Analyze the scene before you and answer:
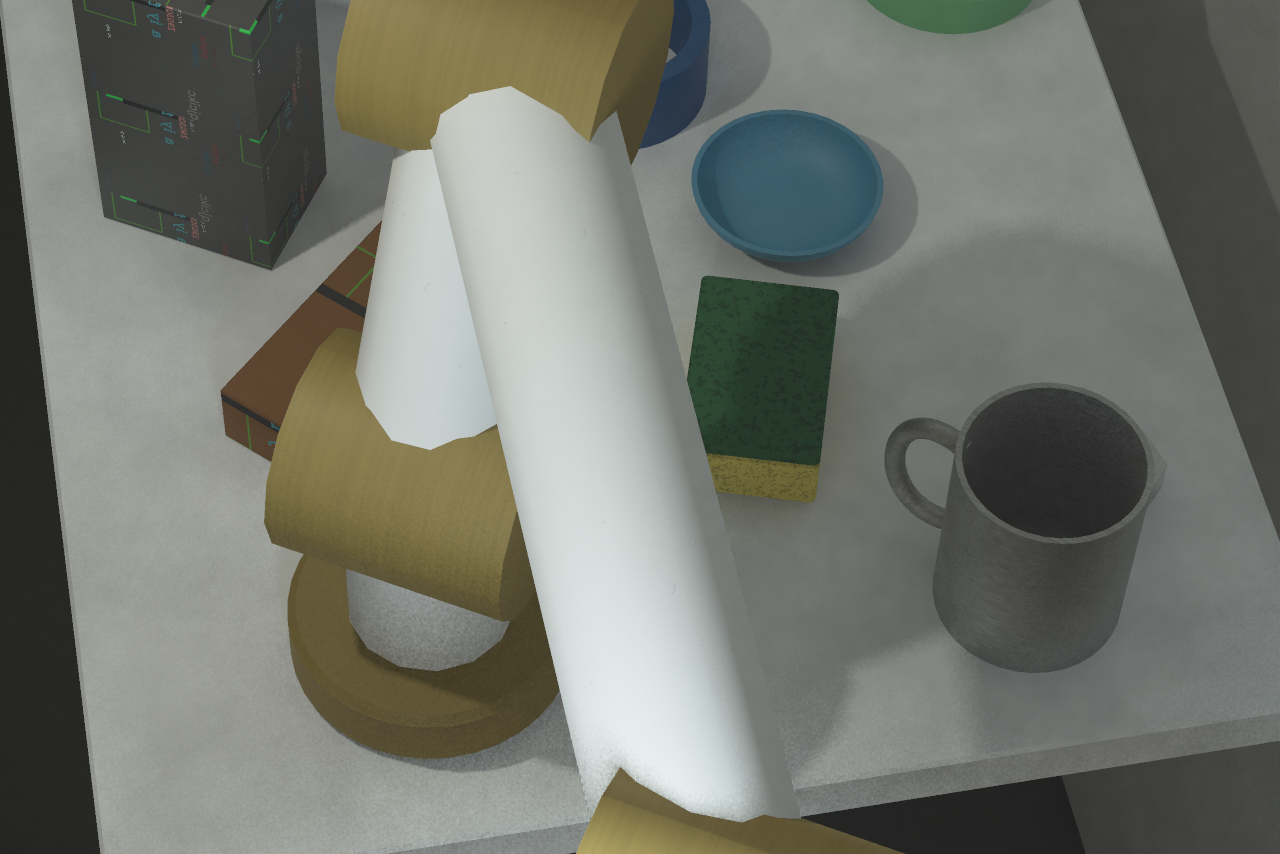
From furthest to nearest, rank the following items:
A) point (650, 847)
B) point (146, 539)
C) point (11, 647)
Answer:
point (11, 647) → point (146, 539) → point (650, 847)

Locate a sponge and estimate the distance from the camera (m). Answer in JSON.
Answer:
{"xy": [762, 384], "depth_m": 1.659}

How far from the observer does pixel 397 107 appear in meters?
1.387

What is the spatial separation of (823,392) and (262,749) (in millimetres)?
318

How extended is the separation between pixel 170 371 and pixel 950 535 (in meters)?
0.400

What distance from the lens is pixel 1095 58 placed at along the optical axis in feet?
6.046

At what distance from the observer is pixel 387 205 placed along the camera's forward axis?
1.435 meters

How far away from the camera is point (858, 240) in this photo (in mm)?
1763

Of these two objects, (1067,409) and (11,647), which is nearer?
(1067,409)

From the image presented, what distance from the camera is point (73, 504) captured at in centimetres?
165.1

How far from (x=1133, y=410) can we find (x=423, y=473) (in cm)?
41.9

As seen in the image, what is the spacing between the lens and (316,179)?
176.4 cm

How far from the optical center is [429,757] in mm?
1567

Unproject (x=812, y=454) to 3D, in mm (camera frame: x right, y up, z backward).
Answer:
(82, -13, -1635)

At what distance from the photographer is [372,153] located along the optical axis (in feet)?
5.867

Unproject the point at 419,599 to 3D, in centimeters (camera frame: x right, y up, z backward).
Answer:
(-9.7, -7.6, -151.4)

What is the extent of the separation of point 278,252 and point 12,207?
1.186m

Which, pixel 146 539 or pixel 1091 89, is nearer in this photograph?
pixel 146 539

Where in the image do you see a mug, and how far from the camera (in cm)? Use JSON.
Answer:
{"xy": [1040, 488], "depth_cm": 163.9}
